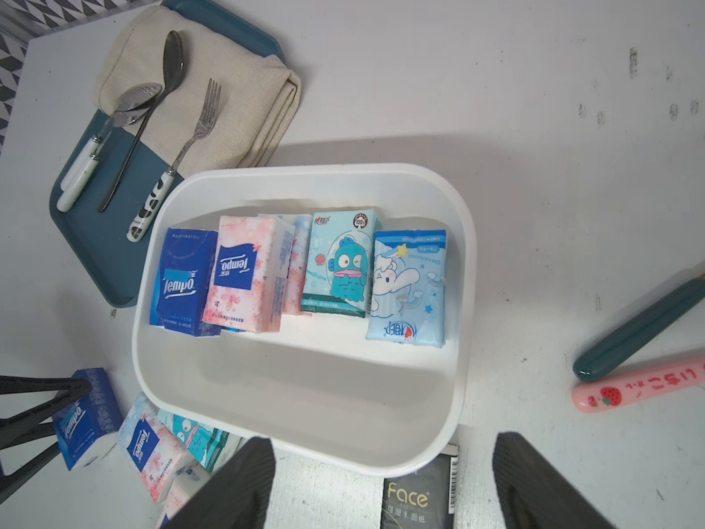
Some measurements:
Operator: From where the camera stands, is the spot at (255, 141) or the spot at (624, 294) closer?
Robot: the spot at (624, 294)
Operator: Compute the depth of the spot at (346, 375) in camera coordinates. Give it in cm. Roughly is fine. Don't use digits.
Robot: twenty-three centimetres
Operator: Say which is nearer to the lens: the spot at (670, 48) or the spot at (120, 116).
Robot: the spot at (670, 48)
Operator: need distance the spot at (135, 463) to the spot at (624, 294)
Give it in cm. Roughly is fine. Don't use digits.
Robot: forty-one centimetres
Operator: Checking: how far is the spot at (120, 116) from the spot at (346, 375) (cm)? Roughly is fine. Don't use digits.
Robot: thirty-seven centimetres
Operator: Kindly provide the distance between the spot at (406, 65) and the spot at (255, 141). Give it in cm. Roughly is fine. Don't use digits.
Robot: fifteen centimetres
Operator: How far does the spot at (406, 65) lie from the point of view of this shot (cm)? Roughly is fine. Don't use digits.
Robot: twenty-six centimetres
